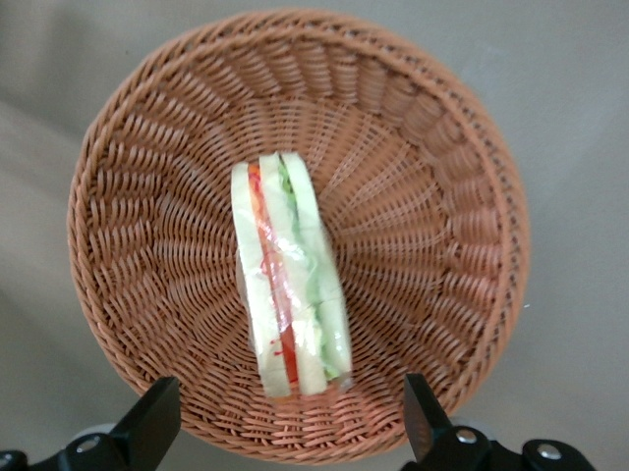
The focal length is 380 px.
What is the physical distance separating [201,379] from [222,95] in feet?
0.686

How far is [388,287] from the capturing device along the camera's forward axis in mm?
283

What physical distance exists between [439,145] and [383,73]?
5.8 centimetres

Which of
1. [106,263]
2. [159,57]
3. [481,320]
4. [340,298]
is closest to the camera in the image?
[340,298]

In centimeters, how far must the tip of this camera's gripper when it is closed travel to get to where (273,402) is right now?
15.3

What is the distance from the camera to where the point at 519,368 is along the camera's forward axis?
30.0 cm

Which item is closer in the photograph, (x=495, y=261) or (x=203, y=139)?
(x=495, y=261)

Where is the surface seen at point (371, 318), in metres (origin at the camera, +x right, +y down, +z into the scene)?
(0.041, 0.059, 0.289)

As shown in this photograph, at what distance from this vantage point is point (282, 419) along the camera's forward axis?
0.286 metres

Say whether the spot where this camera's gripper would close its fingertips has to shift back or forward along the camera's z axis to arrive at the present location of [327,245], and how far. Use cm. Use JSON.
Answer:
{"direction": "forward", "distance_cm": 5.7}

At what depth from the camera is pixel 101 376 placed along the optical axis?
0.335 meters

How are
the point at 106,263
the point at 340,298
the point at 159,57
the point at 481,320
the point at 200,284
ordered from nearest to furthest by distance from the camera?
the point at 340,298 → the point at 159,57 → the point at 481,320 → the point at 106,263 → the point at 200,284

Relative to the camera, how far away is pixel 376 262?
28.0cm

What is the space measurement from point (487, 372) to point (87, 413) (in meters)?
0.341

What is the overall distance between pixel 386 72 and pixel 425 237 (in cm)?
11.5

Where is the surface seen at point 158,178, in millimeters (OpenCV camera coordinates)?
(-117, -47, 280)

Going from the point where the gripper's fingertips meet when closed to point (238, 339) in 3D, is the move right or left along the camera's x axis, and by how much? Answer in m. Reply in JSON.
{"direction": "left", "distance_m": 0.051}

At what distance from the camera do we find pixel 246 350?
305 mm

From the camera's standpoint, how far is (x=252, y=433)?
278 millimetres

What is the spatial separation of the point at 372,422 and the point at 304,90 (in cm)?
23.7

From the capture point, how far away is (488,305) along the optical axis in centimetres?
24.0

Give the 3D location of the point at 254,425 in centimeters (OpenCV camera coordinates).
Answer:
(-4.7, 13.7, 28.2)

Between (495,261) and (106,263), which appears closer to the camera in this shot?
(495,261)

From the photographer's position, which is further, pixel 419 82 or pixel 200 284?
pixel 200 284

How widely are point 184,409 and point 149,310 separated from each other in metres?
0.078

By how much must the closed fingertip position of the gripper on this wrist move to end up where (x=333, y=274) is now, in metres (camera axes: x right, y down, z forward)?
(0.021, -0.034, 0.046)

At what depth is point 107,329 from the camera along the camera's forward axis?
0.261m
